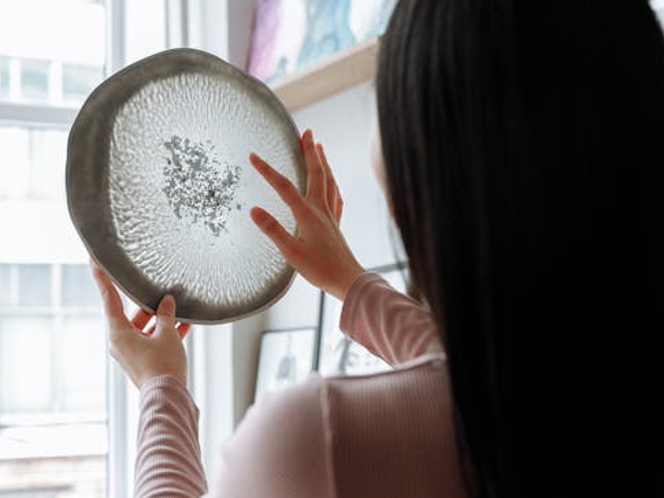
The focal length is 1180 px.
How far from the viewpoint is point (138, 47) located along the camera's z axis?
3.01 meters

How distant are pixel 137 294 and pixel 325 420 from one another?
1.60 ft

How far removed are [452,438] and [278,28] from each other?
2.08m

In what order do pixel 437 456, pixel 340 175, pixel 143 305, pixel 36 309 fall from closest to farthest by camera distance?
1. pixel 437 456
2. pixel 143 305
3. pixel 340 175
4. pixel 36 309

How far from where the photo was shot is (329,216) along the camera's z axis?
1052 millimetres

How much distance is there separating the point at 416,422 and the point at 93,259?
52 cm

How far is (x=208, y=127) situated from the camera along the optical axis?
3.98 feet

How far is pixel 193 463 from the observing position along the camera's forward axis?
878 millimetres

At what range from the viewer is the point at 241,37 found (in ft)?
9.08

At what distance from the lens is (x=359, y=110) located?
239 centimetres

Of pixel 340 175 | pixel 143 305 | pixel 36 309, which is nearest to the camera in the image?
pixel 143 305

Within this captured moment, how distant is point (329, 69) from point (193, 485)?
1500 mm

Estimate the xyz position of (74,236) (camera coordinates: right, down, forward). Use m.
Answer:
(-0.65, -0.03, 2.95)

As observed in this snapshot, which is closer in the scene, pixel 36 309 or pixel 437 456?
pixel 437 456

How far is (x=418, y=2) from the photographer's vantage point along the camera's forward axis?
699 millimetres

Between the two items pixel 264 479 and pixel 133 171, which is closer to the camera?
pixel 264 479

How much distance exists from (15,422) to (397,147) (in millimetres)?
2380

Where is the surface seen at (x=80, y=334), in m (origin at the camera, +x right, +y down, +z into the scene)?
(-0.65, 0.22, 2.99)

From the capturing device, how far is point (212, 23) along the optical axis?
2.82 meters

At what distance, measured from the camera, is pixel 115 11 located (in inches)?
123

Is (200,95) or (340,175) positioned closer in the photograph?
(200,95)

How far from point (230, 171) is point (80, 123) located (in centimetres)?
17

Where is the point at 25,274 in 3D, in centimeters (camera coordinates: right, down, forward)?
(-77, 6, 292)
